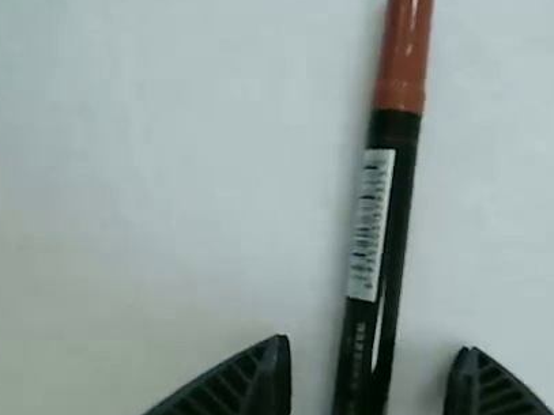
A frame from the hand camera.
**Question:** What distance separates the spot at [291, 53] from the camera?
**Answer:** 0.14 m.

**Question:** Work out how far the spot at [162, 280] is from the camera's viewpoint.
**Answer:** 0.14 m.

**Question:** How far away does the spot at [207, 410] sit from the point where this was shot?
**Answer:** 0.10 m.

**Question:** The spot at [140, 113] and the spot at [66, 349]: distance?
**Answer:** 0.05 m.

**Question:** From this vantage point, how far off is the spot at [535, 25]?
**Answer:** 0.14 m.

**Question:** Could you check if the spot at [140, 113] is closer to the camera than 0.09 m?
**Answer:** No.

